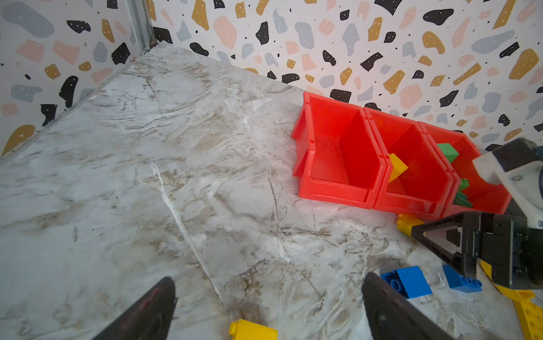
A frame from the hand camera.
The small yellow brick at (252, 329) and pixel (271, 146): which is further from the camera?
pixel (271, 146)
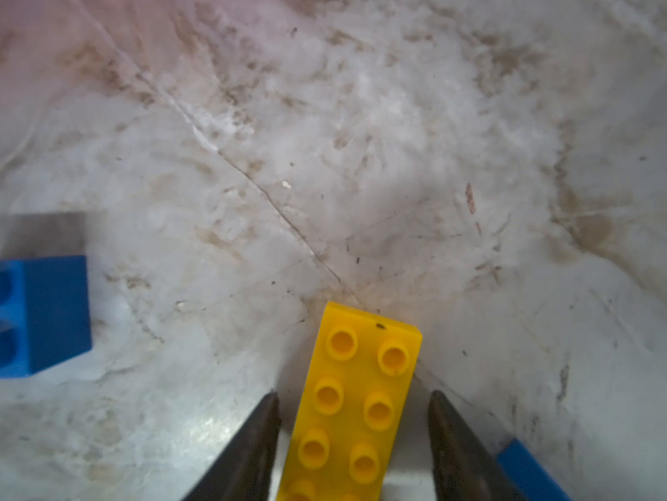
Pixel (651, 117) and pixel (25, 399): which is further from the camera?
pixel (25, 399)
